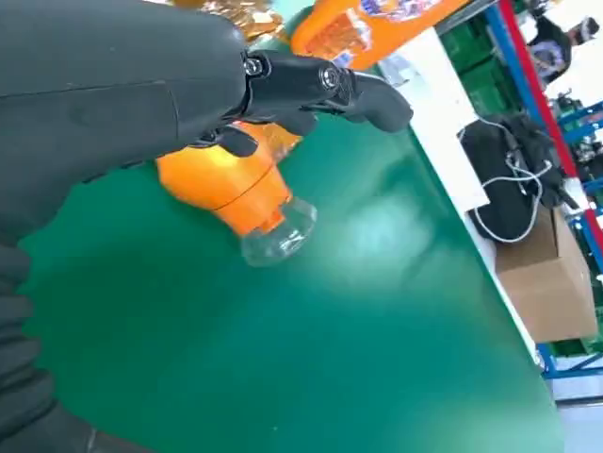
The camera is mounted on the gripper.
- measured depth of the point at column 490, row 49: 83.4 inches
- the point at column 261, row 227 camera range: 11.6 inches
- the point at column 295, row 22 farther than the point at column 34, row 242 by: 11.5 inches
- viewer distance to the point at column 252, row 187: 11.2 inches
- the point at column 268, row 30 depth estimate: 17.2 inches
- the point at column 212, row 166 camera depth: 10.7 inches
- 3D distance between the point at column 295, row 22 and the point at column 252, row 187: 12.6 inches
